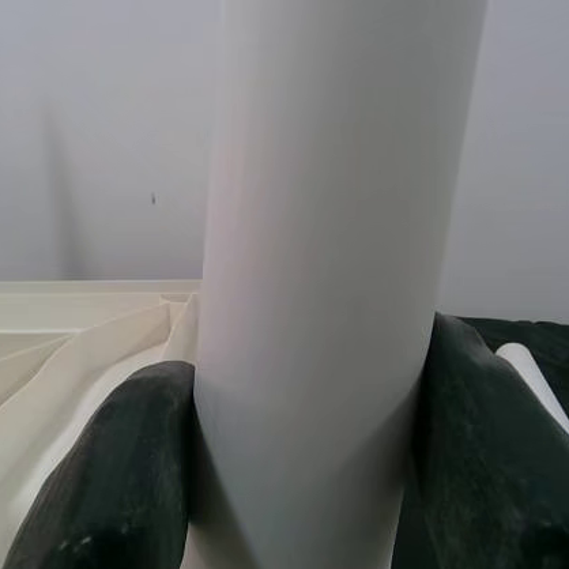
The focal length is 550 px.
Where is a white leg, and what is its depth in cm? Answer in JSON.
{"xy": [345, 101], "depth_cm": 6.4}
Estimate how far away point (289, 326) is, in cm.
7.0
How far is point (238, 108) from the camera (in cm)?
7.0
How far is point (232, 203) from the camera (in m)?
0.073
